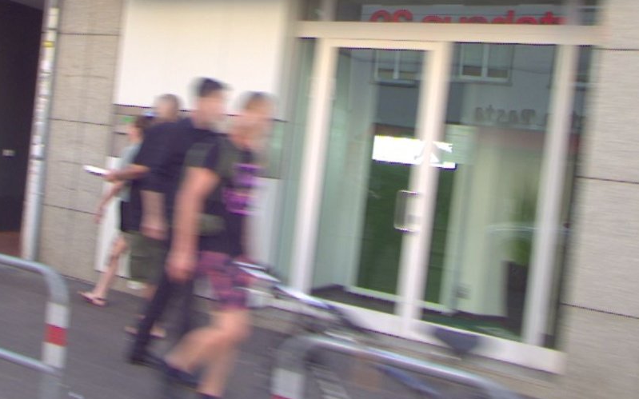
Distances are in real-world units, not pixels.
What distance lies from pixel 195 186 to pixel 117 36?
3938 millimetres

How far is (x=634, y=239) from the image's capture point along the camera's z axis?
18.4ft

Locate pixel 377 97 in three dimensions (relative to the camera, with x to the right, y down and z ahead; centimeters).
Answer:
(58, -102, 834)

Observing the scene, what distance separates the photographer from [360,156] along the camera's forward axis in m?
8.57

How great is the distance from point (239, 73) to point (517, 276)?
3.26 meters

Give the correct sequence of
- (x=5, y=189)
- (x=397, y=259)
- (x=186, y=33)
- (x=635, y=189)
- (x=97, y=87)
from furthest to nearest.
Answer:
(x=5, y=189)
(x=397, y=259)
(x=97, y=87)
(x=186, y=33)
(x=635, y=189)

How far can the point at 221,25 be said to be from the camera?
7.13 meters

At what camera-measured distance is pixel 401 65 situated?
837cm

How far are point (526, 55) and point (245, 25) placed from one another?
246 cm

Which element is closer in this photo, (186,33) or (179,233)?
(179,233)

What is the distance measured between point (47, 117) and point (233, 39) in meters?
2.35

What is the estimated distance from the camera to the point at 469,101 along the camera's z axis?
791 centimetres

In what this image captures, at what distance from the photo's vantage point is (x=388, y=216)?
8311 mm

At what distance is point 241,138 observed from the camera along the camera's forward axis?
4394mm

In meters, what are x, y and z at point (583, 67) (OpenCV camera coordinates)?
(2.35, -1.15, 7.40)

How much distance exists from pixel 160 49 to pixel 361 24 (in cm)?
225

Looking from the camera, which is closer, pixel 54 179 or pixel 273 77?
pixel 273 77

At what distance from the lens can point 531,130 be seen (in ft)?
26.3

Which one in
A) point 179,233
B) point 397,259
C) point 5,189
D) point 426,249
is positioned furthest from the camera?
point 5,189

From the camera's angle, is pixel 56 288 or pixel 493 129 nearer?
pixel 56 288

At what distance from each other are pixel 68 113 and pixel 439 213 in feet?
12.8

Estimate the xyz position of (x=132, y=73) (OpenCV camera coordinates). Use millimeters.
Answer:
(-1832, -1179, 7509)

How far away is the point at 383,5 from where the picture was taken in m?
8.22
